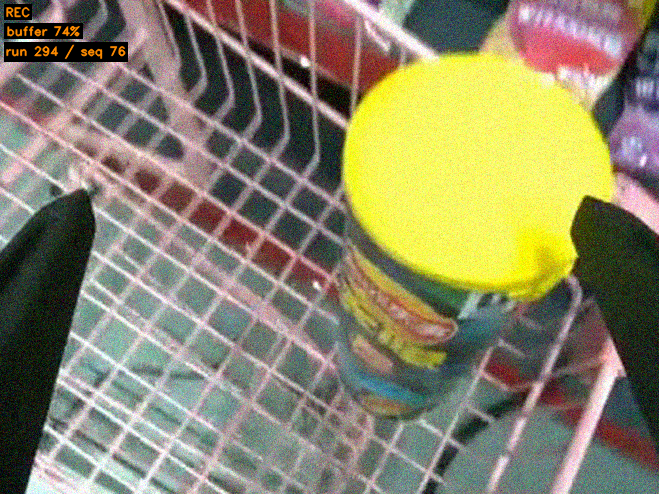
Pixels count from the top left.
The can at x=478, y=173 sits 15.8cm from the camera.
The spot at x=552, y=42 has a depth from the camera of 54.4cm.
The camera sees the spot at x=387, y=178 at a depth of 15.9cm.
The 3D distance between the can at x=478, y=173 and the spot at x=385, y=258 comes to 3.2cm.
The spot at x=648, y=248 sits 11.3cm from the camera.
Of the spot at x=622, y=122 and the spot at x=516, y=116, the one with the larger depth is the spot at x=622, y=122.
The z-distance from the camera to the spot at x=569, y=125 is 16.6cm.
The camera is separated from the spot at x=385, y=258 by 16.2cm.
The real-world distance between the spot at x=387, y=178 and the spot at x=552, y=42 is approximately 45.4cm.
